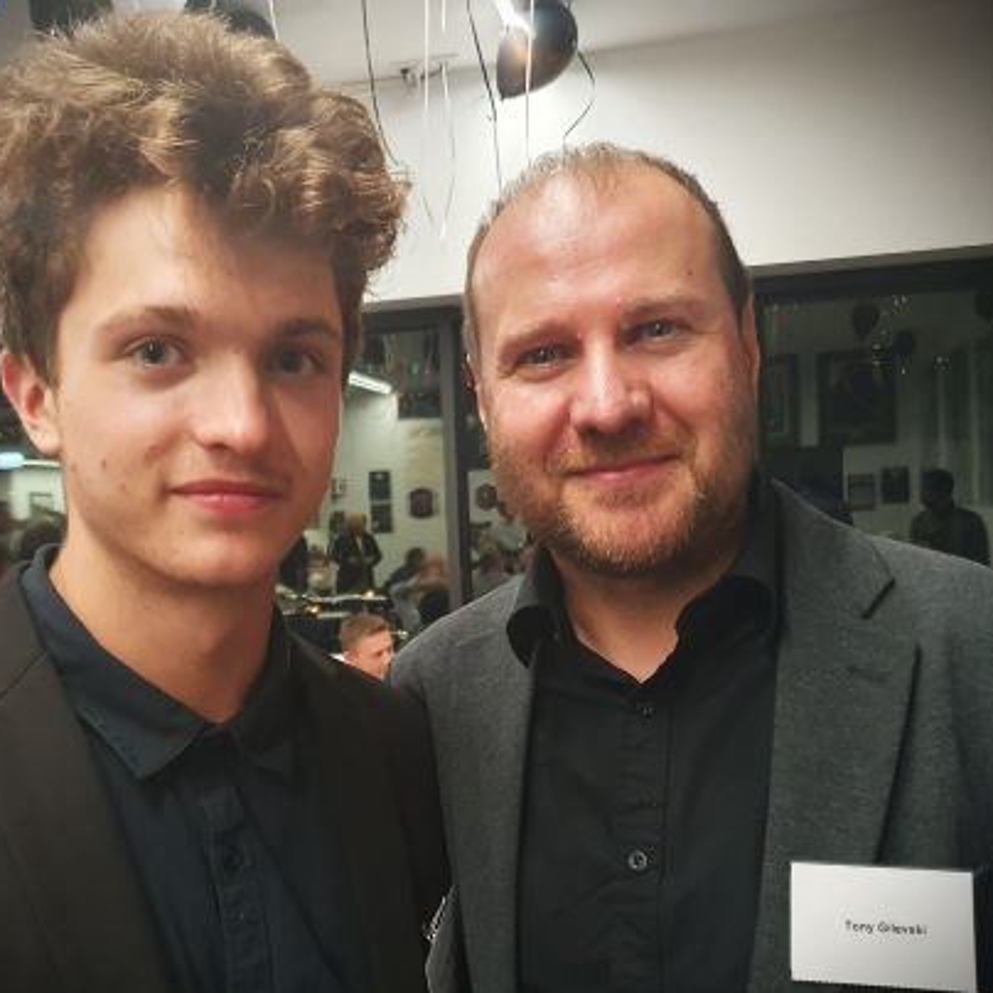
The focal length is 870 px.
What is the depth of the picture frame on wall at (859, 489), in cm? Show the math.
Opposite edges: (861, 472), (861, 511)
Physical size ≈ 16.8 cm
Size in pixels = 511 − 472 = 39 px
Distance = focal length × physical size / size in pixels = 870 × 16.8 / 39 = 374.8 cm
